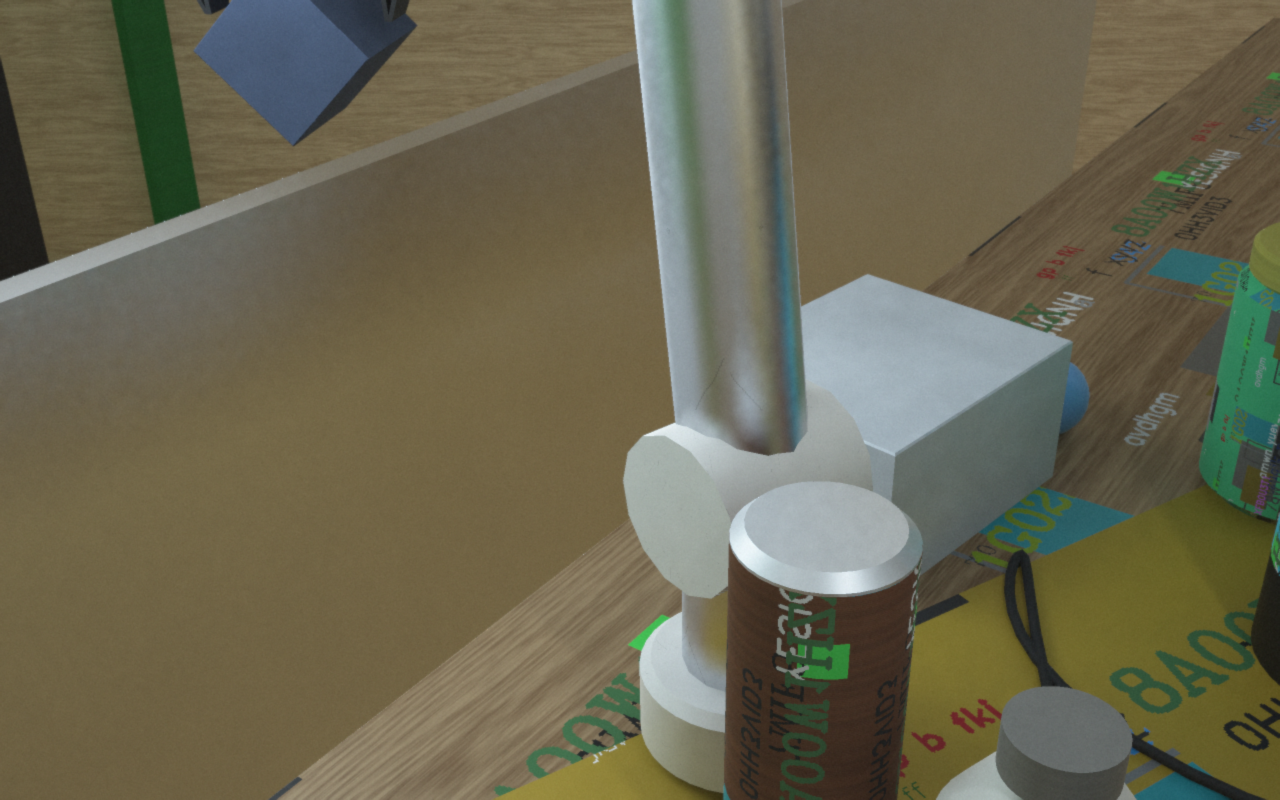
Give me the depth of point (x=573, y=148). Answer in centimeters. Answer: 83.7
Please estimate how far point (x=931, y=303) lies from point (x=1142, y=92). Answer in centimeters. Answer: 237.4
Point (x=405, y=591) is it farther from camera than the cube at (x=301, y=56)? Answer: Yes
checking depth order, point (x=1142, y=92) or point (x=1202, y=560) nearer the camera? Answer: point (x=1202, y=560)
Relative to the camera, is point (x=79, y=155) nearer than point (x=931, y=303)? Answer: No
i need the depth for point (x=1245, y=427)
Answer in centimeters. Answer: 59.9
